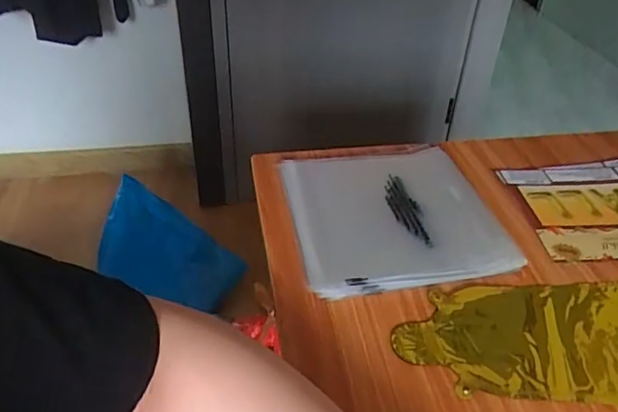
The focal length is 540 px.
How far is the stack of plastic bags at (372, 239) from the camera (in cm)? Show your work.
Opposite edges: (306, 277), (518, 247)
True span ≈ 22.9 cm
Span in the image = √((518 − 306)² + (277 − 247)²) = 214 px
Depth = focal length × true span / span in the image = 540 × 22.9 / 214 = 57.8 cm
